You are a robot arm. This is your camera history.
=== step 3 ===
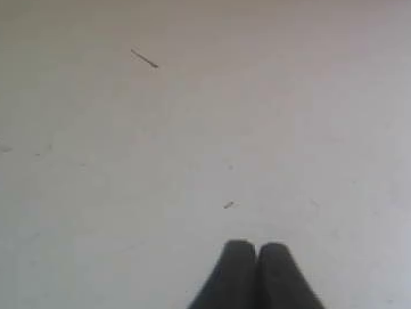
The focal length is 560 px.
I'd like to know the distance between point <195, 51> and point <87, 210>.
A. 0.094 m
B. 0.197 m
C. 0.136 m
B
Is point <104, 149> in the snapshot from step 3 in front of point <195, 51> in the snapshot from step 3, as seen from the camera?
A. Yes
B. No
A
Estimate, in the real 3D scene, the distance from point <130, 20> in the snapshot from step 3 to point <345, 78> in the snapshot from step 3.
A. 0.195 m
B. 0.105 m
A
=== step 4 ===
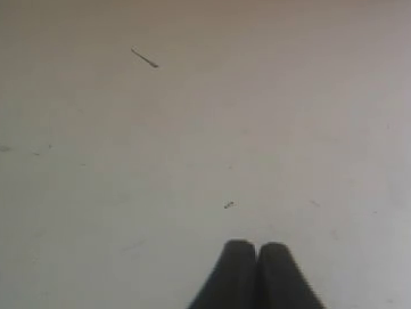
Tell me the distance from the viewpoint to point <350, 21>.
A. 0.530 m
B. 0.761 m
A
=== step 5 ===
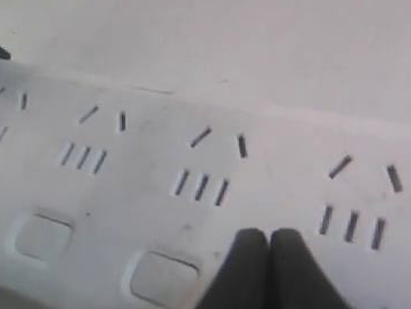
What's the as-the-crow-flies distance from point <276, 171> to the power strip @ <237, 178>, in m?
0.010 m.
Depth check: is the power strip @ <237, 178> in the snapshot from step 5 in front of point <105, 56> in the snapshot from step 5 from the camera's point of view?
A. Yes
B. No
A
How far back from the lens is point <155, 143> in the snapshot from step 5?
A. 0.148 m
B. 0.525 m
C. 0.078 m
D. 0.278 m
A
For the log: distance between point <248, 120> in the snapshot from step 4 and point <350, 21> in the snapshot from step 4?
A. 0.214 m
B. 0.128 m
A
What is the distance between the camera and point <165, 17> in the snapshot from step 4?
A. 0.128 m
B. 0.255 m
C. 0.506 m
C
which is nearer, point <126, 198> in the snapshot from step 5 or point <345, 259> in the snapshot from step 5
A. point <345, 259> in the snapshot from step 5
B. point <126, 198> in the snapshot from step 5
A
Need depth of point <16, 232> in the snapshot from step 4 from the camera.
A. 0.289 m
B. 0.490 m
A
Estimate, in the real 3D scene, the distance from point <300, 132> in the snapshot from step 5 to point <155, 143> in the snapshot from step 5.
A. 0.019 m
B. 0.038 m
B
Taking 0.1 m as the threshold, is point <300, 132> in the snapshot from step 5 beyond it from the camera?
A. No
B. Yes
B
